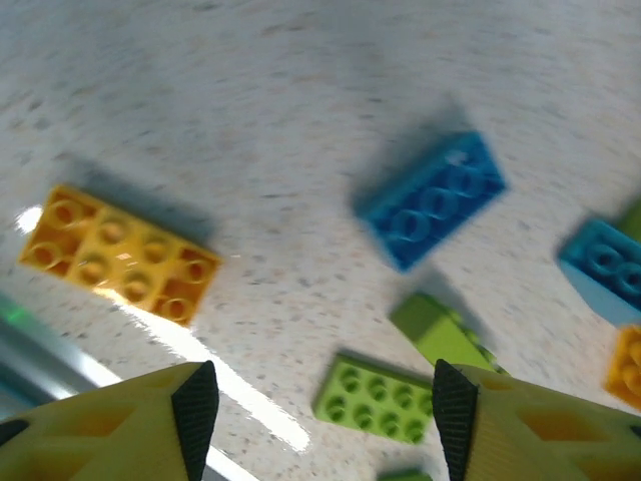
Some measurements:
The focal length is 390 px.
- How far into the scene is the green brick at pixel (382, 397), counting from the camera? Report lengths in inches.
= 7.6
- Tell me how far it is between the orange brick at pixel (118, 254) and the green brick at pixel (382, 397). Report lengths in inches.
= 5.4
- Which has more distance from the camera: the orange brick at pixel (118, 254) or the blue brick at pixel (433, 198)?
= blue brick
